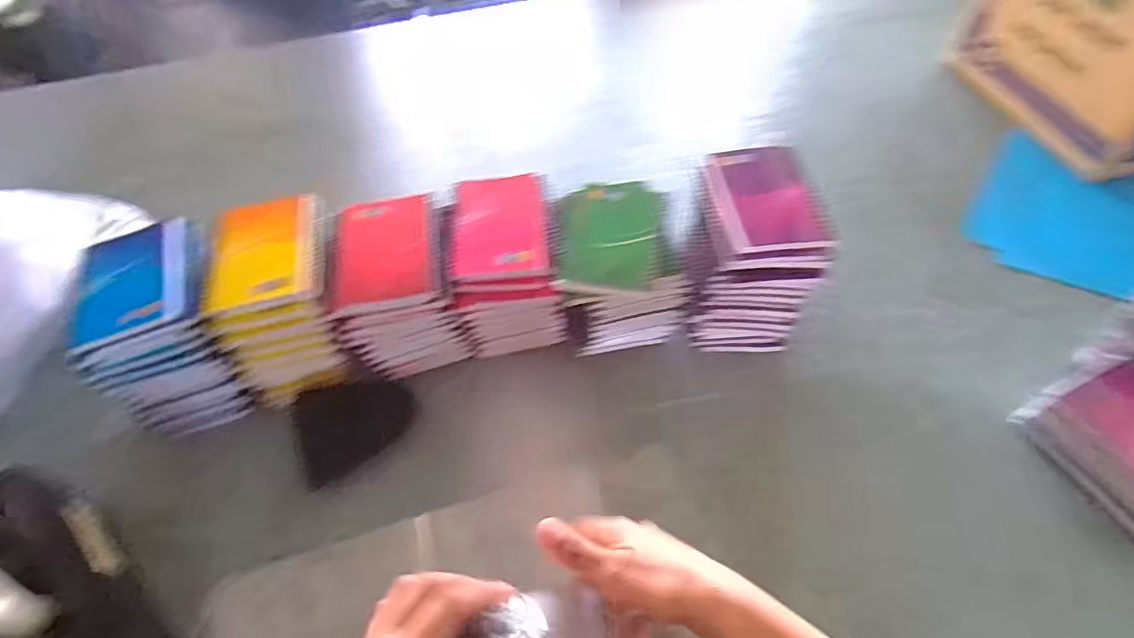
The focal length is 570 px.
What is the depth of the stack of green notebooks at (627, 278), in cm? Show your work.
Opposite edges: (618, 182), (618, 351)
Actual span ≈ 16.5 cm
Apparent span = 351 − 182 = 169 px
Depth = focal length × actual span / apparent span = 570 × 16.5 / 169 = 55.7 cm
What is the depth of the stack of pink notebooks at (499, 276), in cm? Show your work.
Opposite edges: (489, 178), (514, 352)
Actual span ≈ 17.9 cm
Apparent span = √((514 − 489)² + (352 − 178)²) = 176 px
Depth = focal length × actual span / apparent span = 570 × 17.9 / 176 = 58.0 cm
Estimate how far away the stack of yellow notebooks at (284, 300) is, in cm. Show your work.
Opposite edges: (250, 204), (286, 405)
Actual span ≈ 20.2 cm
Apparent span = √((286 − 250)² + (405 − 204)²) = 204 px
Depth = focal length × actual span / apparent span = 570 × 20.2 / 204 = 56.4 cm
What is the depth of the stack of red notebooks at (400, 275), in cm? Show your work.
Opposite edges: (366, 202), (409, 376)
Actual span ≈ 17.9 cm
Apparent span = √((409 − 366)² + (376 − 202)²) = 179 px
Depth = focal length × actual span / apparent span = 570 × 17.9 / 179 = 57.0 cm
